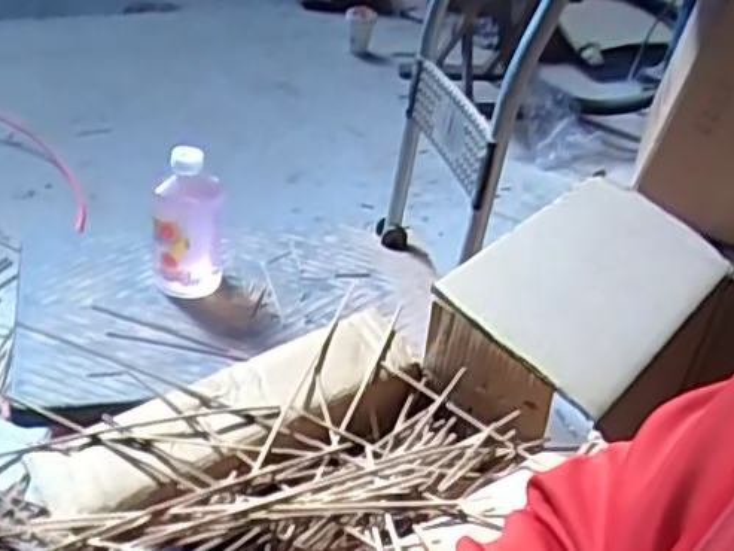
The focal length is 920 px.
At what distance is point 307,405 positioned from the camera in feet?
2.976

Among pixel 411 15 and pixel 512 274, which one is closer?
pixel 512 274

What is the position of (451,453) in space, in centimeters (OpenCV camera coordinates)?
(7.9, 16.6, 86.3)

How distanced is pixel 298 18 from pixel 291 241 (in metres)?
1.298

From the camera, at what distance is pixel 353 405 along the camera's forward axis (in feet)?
2.954

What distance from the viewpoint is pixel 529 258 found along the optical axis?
2.480ft

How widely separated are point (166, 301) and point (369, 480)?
1.555ft

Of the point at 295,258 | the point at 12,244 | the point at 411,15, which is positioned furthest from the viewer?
the point at 411,15

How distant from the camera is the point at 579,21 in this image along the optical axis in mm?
2242

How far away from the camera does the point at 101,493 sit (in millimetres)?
795

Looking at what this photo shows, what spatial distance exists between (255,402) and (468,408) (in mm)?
214

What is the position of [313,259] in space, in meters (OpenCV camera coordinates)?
(-0.077, -0.022, 1.320)

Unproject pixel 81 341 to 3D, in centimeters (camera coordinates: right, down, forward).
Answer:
(-35.0, 8.1, 111.9)

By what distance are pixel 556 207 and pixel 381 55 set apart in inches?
66.03

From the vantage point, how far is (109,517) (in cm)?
75.4

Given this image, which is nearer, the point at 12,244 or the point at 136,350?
the point at 136,350

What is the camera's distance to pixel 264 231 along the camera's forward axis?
1372 mm

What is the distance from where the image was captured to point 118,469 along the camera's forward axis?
31.71 inches

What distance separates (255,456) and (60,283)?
1.679 ft

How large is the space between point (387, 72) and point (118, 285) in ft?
4.286

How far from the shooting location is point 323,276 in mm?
1289

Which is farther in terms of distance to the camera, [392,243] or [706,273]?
[392,243]

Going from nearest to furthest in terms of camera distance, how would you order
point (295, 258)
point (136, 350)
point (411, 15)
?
point (136, 350), point (295, 258), point (411, 15)
